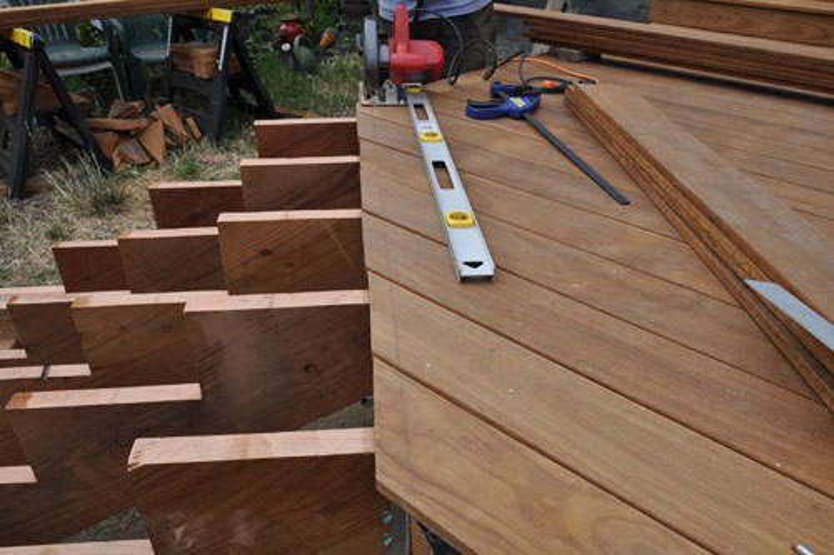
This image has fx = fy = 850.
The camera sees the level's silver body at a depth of 6 feet.
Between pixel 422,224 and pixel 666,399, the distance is 2 feet.
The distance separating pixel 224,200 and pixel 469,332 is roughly 4 feet.
